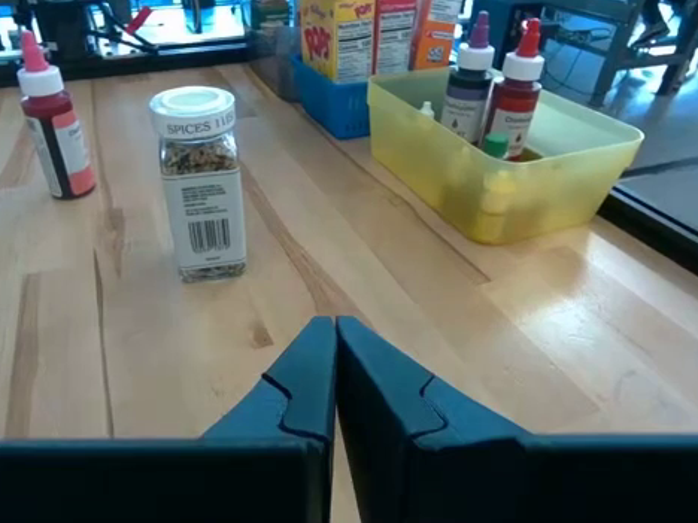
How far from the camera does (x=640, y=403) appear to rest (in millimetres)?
249

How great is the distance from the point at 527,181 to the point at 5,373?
0.316m

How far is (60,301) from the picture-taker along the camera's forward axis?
27.1cm

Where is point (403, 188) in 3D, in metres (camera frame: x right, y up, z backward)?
(0.043, 0.059, -0.403)

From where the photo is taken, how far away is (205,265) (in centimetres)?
28.6

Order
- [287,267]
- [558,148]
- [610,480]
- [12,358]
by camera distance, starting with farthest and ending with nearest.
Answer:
1. [558,148]
2. [287,267]
3. [12,358]
4. [610,480]

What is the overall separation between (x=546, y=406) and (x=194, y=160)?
0.212 meters

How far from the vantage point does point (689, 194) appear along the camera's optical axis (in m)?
2.186

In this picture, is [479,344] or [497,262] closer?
[479,344]

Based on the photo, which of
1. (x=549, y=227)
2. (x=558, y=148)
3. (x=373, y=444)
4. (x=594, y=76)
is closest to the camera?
(x=373, y=444)

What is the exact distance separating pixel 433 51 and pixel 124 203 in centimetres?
32.3

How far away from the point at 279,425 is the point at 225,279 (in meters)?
0.249

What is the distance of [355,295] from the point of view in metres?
0.296

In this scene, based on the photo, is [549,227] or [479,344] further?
[549,227]

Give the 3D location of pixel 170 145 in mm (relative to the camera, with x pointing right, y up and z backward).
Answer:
(-90, 59, -237)

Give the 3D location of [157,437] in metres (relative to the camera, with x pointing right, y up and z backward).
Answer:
(-0.086, -0.079, -0.209)

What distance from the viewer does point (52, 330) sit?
0.253m

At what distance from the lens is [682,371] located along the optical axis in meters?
0.268

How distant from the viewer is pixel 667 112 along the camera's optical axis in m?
2.898

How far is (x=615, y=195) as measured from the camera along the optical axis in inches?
14.84

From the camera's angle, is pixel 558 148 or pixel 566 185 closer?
pixel 566 185

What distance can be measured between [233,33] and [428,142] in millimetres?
465

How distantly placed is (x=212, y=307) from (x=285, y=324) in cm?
4.5
